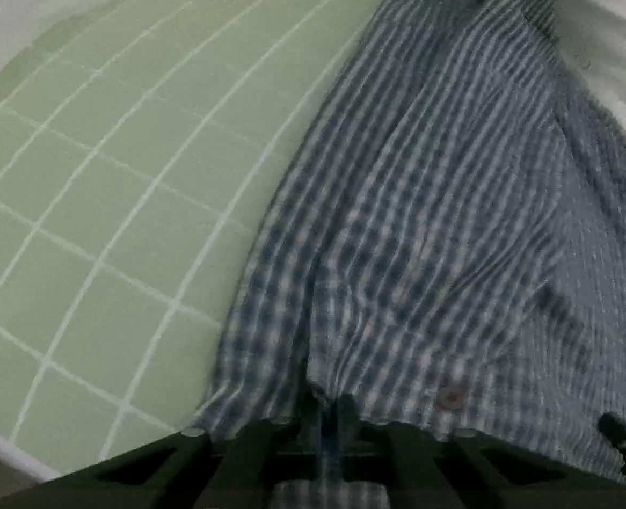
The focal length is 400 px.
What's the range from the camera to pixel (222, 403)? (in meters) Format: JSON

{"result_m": 0.131}

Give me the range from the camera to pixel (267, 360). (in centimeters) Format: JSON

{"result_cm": 14.3}

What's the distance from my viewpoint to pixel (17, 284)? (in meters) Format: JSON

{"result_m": 0.128}

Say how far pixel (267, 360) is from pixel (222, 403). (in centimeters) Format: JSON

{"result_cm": 2.3}

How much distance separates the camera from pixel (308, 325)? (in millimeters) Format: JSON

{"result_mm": 151}

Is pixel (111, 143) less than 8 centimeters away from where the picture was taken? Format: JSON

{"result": false}

